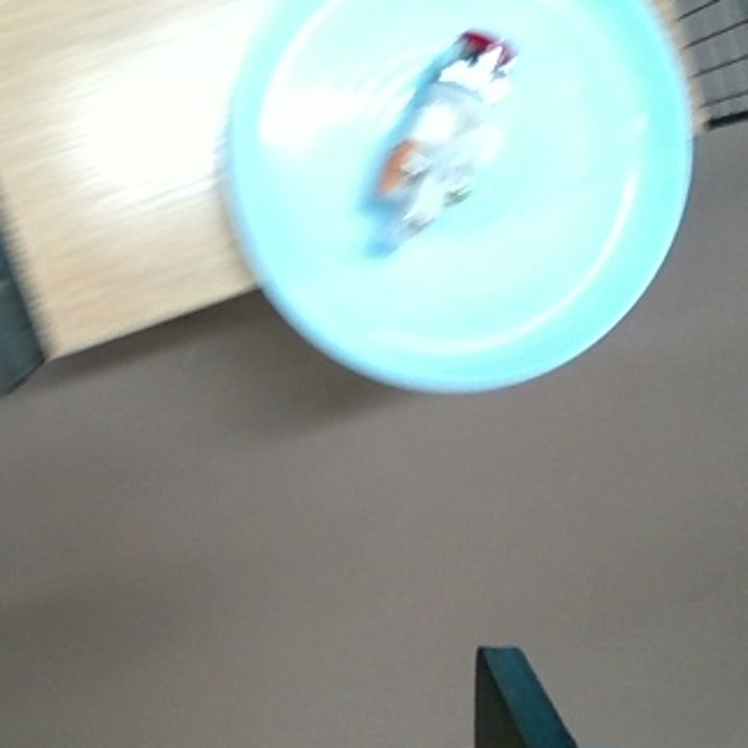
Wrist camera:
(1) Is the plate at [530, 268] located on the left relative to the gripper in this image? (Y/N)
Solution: N
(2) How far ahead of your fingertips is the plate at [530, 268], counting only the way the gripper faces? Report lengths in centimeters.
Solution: 21.7 centimeters
